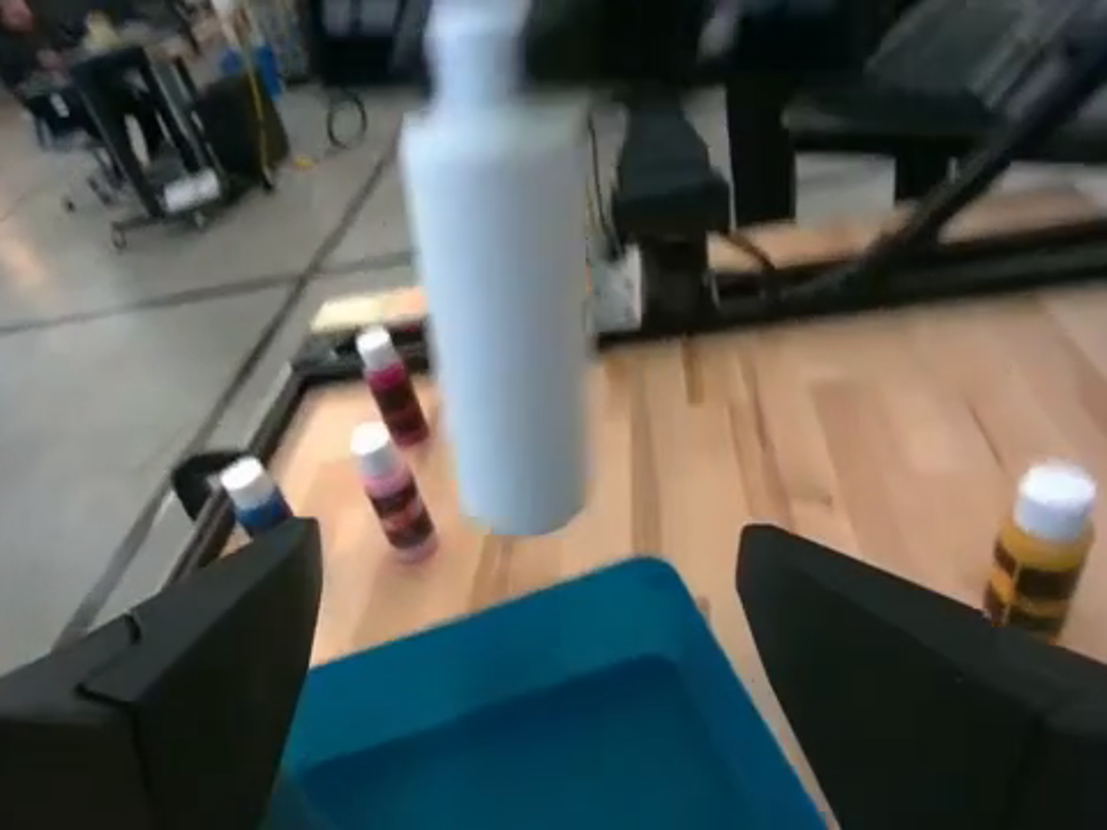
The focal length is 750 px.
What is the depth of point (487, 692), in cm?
41.3
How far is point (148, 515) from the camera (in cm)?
221.4
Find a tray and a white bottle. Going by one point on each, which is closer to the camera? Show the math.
Tray: pixel (526, 702), depth ≈ 41.4 cm
White bottle: pixel (501, 266), depth ≈ 20.3 cm
Compare the depths: 20.3 < 41.4
Closer: white bottle
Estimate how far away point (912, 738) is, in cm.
7.2
